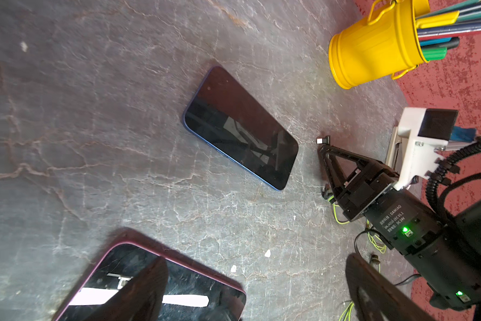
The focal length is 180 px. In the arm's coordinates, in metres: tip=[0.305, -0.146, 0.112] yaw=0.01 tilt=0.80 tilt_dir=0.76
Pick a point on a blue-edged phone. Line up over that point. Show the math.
Blue-edged phone: pixel (241, 126)
Going straight down, the gripper lands at: (195, 220)
Gap right in the picture ~ 0.045 m
Gap up in the picture ~ 0.091 m
Picture right, in the arm's axes = (cos(yaw), sin(yaw)) = (cos(0.01), sin(0.01)) = (1.000, 0.010)
Picture up, in the arm's axes = (-sin(yaw), cos(yaw)) = (-0.010, 1.000)
Move = gap right * picture right + gap up * picture up = 0.045 * (1.000, 0.010) + 0.091 * (-0.010, 1.000) = (0.044, 0.091) m
New position = tip + move = (0.305, -0.146) + (0.044, 0.091) = (0.349, -0.055) m
Length of the move = sqrt(0.044**2 + 0.091**2) = 0.101 m
Lined up before the move (within 0.02 m)? 0.101 >= 0.02, so no
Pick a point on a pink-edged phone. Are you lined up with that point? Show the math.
Pink-edged phone: pixel (186, 281)
Going straight down, the gripper lands at: (195, 220)
Gap right in the picture ~ -0.009 m
Gap up in the picture ~ -0.047 m
Picture right, in the arm's axes = (cos(yaw), sin(yaw)) = (cos(0.01), sin(0.01)) = (1.000, 0.010)
Picture up, in the arm's axes = (-sin(yaw), cos(yaw)) = (-0.010, 1.000)
Move = gap right * picture right + gap up * picture up = -0.009 * (1.000, 0.010) + (-0.047) * (-0.010, 1.000) = (-0.009, -0.047) m
New position = tip + move = (0.305, -0.146) + (-0.009, -0.047) = (0.296, -0.193) m
Length of the move = sqrt((-0.009)**2 + (-0.047)**2) = 0.048 m
Lined up (within 0.02 m)? 0.048 >= 0.02, so no
